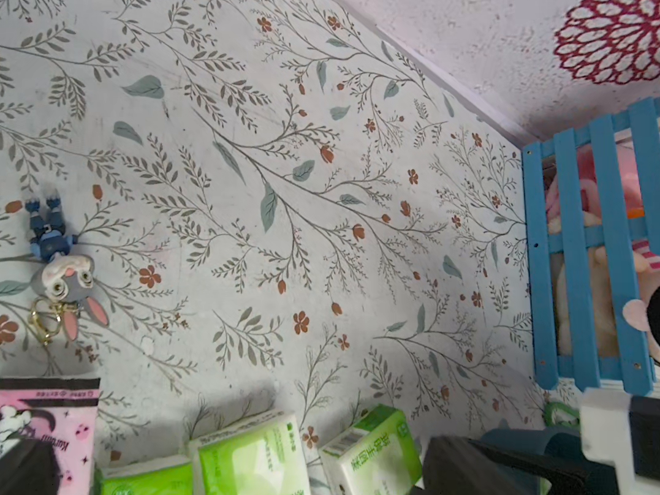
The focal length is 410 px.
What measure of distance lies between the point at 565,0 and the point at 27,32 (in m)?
0.532

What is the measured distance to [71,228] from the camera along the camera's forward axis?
23.9 cm

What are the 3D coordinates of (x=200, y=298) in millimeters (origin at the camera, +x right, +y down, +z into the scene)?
(-96, 35, 289)

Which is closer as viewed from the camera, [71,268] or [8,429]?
[8,429]

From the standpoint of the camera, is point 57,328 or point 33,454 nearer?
point 33,454

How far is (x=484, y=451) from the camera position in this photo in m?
0.099

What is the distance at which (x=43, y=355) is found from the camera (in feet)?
0.713

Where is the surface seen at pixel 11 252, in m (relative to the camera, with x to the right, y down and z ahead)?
(-0.189, 0.003, 0.214)

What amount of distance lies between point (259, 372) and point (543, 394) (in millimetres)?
382

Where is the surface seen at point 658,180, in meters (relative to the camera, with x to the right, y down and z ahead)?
(0.337, -0.069, 0.506)

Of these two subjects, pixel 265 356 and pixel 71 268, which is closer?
pixel 71 268

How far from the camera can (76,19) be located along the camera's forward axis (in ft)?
0.863

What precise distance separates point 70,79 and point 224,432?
251 millimetres

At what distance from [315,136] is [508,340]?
1.038ft

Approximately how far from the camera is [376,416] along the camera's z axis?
0.357 meters

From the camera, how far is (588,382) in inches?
19.57

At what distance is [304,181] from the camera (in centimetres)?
37.5

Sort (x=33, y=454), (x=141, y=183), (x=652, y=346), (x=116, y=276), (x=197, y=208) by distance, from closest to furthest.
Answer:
(x=33, y=454)
(x=116, y=276)
(x=141, y=183)
(x=197, y=208)
(x=652, y=346)

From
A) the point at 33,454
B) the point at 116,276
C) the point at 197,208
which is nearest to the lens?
the point at 33,454

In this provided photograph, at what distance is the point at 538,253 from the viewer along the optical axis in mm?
575

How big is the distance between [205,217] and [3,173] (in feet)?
0.443

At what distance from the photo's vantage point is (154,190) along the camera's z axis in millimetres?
280

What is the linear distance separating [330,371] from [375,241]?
0.129m
